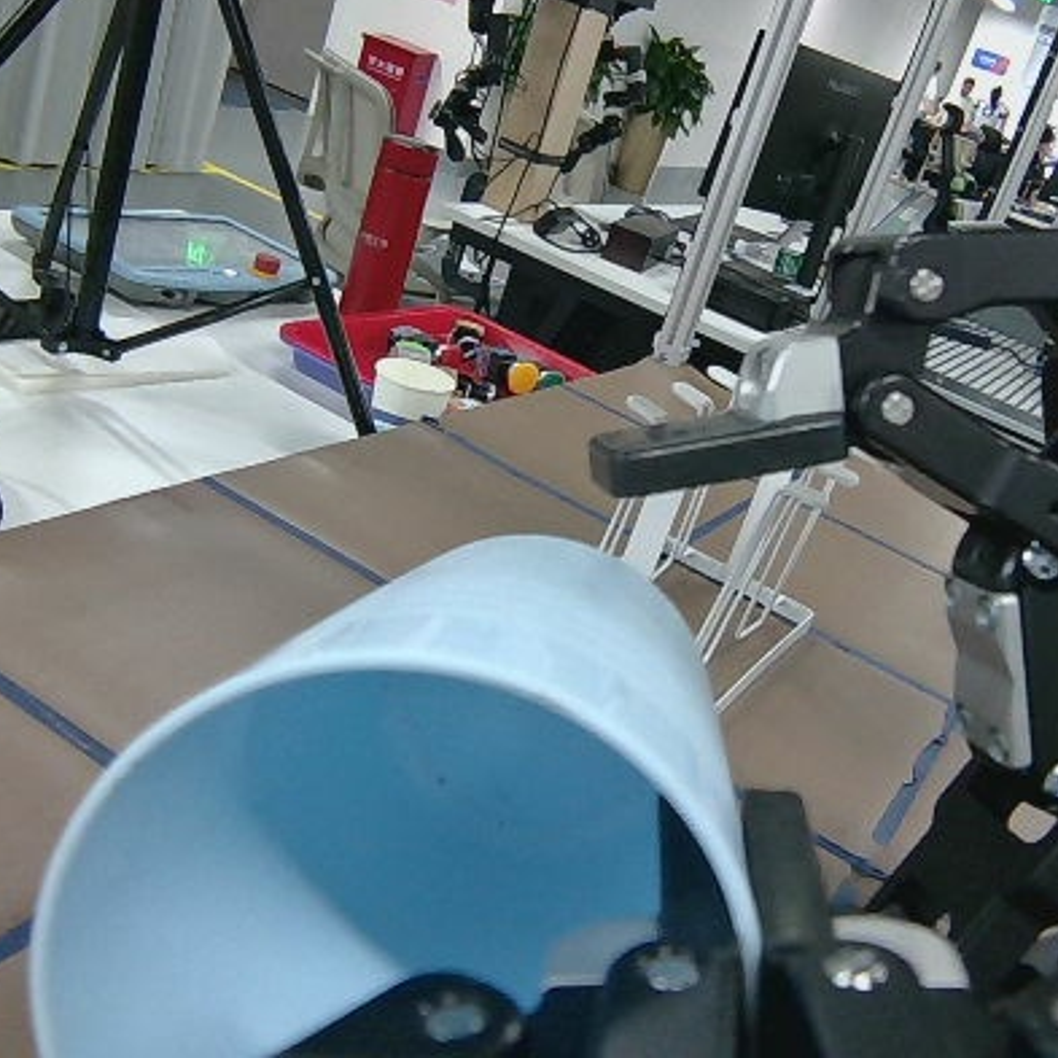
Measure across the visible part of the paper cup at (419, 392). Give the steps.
Real size ≈ 6.3 cm
Edge pixels: (376, 380), (446, 401)
Apparent size = sqrt((446 - 376)^2 + (401 - 380)^2) = 73 px
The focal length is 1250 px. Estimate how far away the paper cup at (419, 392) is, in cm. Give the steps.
Depth = focal length * real size / apparent size = 1250 * 6.3 / 73 = 107.9 cm
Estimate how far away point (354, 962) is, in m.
0.17
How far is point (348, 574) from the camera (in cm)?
76.8
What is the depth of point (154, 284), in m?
1.26
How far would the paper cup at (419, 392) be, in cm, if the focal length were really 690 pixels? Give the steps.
Depth = focal length * real size / apparent size = 690 * 6.3 / 73 = 59.5 cm
